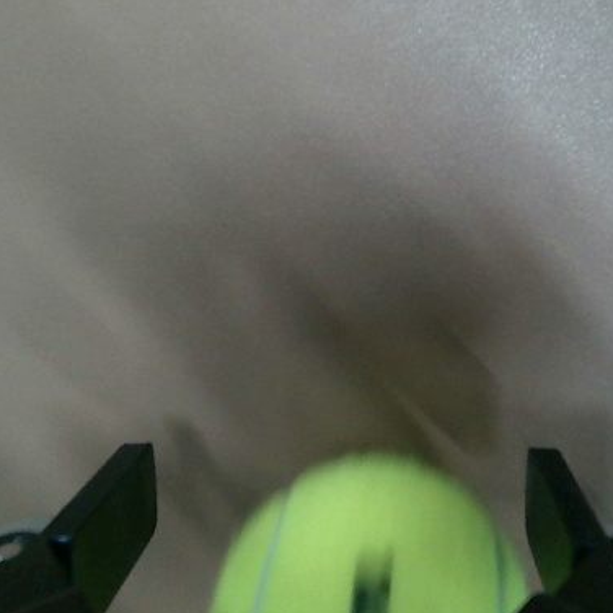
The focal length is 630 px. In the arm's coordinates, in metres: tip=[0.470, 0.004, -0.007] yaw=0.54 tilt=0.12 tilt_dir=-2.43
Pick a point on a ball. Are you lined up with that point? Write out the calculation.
Ball: pixel (369, 550)
Spot straight below the gripper: (347, 463)
Error right in the image ≈ 0.011 m
Error up in the image ≈ 0.007 m, ignoring height (the point only appears below the landing spot because of the viewpoint)
Image right, in the arm's axes = (cos(yaw), sin(yaw)) = (cos(0.54), sin(0.54)) = (0.858, 0.514)
Image up, in the arm's axes = (-sin(yaw), cos(yaw)) = (-0.514, 0.858)
Move = error right × image right + error up × image up = 0.011 × (0.858, 0.514) + 0.007 × (-0.514, 0.858) = (0.006, 0.012) m
Target = tip + move = (0.470, 0.004) + (0.006, 0.012) = (0.476, 0.016) m
Distance to move = √(0.006² + 0.012²) = 0.013 m
Lined up (within 0.02 m)? 0.013 < 0.02, so yes
